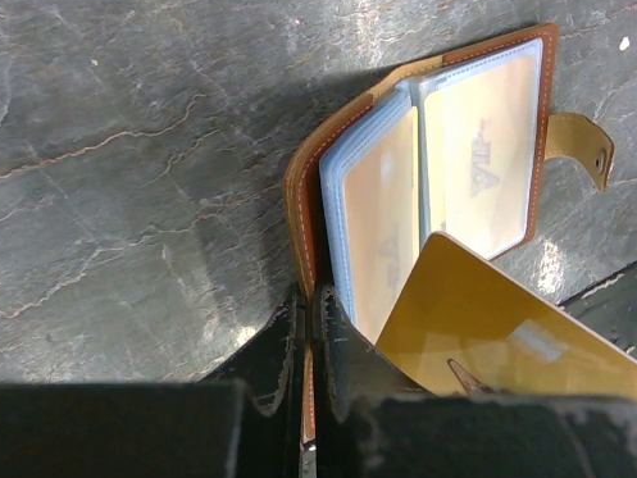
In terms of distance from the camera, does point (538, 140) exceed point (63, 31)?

yes

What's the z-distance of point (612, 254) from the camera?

31.5 centimetres

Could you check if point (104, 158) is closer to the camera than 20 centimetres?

yes

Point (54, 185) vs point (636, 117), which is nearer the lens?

point (54, 185)

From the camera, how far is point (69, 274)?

14.5 centimetres

